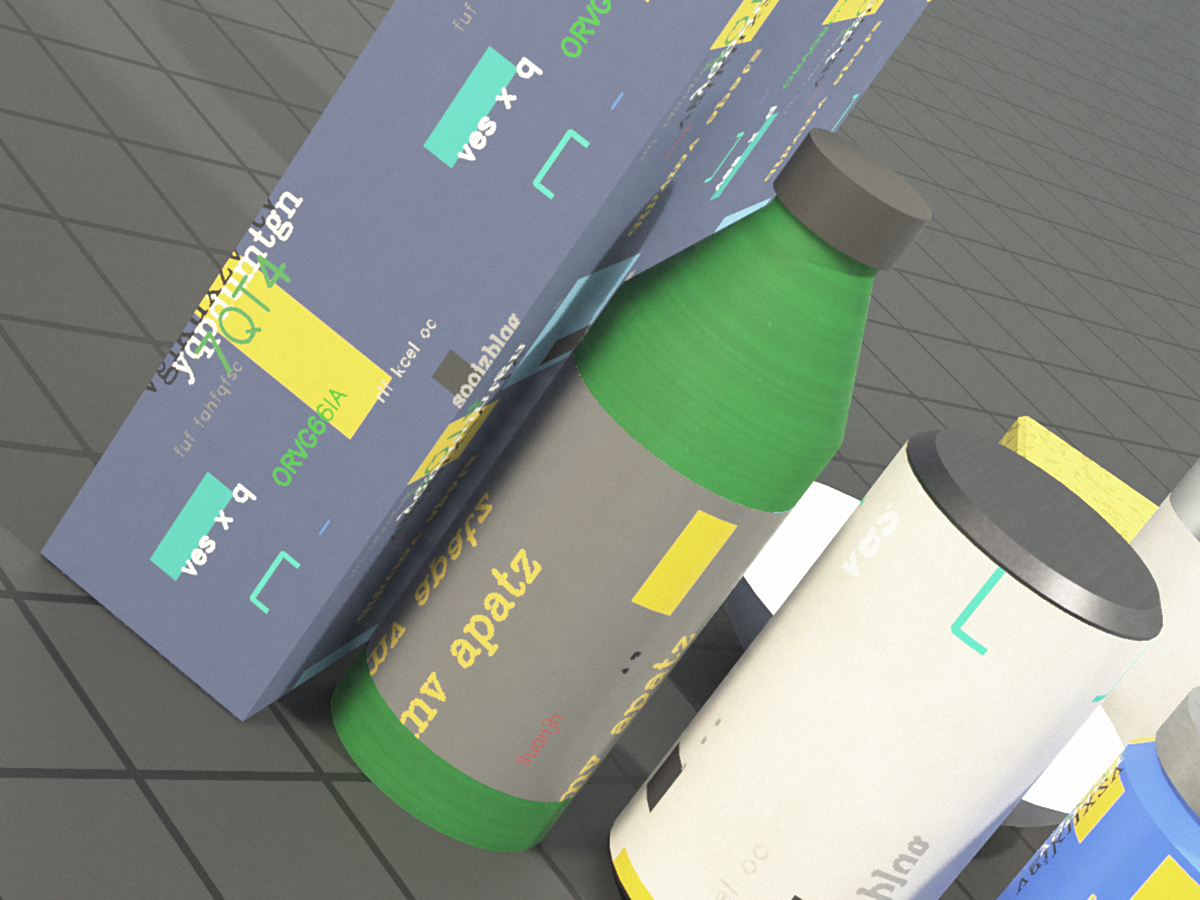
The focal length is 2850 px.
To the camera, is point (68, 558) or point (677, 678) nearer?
point (68, 558)

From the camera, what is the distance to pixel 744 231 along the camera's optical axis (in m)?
0.57

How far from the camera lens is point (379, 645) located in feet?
1.99

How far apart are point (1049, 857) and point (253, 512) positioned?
0.18 meters

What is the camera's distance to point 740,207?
26.80 inches

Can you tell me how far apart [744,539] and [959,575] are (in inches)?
1.73

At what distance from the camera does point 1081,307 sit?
1343 mm

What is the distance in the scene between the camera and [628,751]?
0.68 metres

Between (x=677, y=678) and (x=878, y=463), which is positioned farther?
(x=878, y=463)

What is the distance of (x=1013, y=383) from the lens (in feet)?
3.81

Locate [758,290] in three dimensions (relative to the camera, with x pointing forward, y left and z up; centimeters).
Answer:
(56.3, -3.1, 3.2)

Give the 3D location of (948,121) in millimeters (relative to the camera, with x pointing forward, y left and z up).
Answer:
(1514, -185, 175)

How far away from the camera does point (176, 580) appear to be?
0.59 metres

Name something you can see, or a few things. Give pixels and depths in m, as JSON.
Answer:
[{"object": "bottle", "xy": [626, 507], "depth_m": 0.570}]

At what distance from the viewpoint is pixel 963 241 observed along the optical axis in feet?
4.30

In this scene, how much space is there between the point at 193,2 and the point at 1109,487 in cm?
35.1

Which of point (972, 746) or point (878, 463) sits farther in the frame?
point (878, 463)

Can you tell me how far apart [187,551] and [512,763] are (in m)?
0.08
